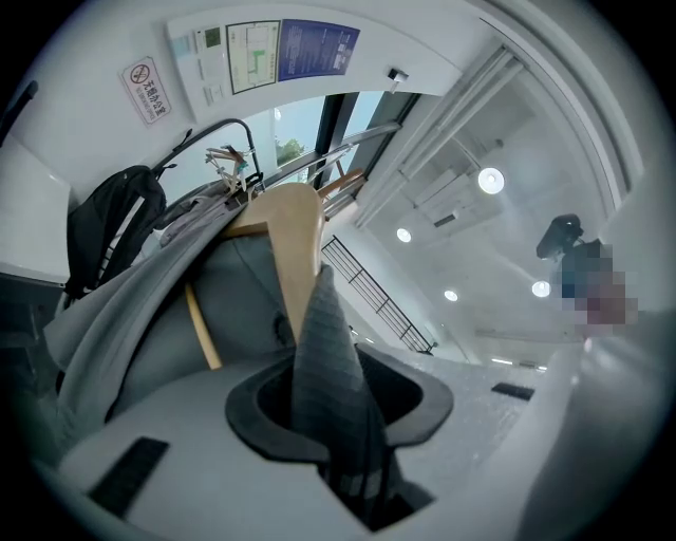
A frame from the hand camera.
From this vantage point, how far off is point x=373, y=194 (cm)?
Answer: 440.5 cm
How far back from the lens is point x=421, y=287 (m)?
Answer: 6.410 m
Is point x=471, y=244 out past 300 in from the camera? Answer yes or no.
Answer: no
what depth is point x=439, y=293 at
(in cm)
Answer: 576.6 cm
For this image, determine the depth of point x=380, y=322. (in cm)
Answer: 573.2 cm
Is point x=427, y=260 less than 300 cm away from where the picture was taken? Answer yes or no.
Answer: no
